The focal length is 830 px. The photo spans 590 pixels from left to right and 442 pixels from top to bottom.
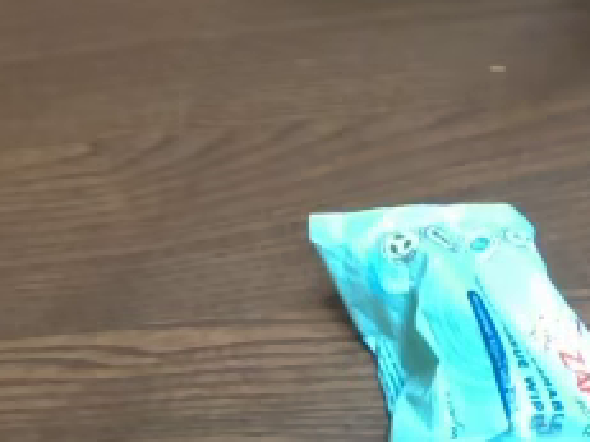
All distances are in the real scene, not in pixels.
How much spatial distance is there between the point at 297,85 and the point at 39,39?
0.532 ft

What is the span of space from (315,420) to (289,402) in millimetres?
11

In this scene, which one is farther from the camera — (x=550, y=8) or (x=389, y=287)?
(x=550, y=8)

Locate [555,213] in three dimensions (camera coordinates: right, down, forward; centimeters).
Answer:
(10.4, -0.3, 33.6)

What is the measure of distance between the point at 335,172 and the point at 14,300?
0.477ft

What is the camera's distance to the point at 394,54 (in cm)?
43.3

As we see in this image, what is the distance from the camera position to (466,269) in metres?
0.272

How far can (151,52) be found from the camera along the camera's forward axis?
454mm

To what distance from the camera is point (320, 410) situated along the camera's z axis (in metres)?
0.273

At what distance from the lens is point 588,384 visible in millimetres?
241

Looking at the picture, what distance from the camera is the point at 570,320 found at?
25.7 centimetres

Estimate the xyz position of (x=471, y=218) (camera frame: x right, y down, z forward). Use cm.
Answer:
(6.0, 0.0, 29.0)

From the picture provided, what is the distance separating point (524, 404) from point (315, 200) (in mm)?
143

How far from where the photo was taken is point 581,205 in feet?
1.112

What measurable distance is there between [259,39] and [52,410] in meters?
0.249

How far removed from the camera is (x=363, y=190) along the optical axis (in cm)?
35.6

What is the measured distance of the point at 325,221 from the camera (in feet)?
1.006

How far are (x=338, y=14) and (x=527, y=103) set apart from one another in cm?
12.8

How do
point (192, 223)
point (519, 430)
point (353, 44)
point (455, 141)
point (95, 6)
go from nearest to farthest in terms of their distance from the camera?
point (519, 430)
point (192, 223)
point (455, 141)
point (353, 44)
point (95, 6)

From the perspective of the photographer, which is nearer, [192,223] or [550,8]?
[192,223]

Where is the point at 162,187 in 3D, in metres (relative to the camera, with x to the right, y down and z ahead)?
(-0.059, -0.014, 0.366)

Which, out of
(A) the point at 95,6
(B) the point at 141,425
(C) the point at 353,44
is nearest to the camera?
(B) the point at 141,425

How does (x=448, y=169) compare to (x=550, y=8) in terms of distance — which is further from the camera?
(x=550, y=8)
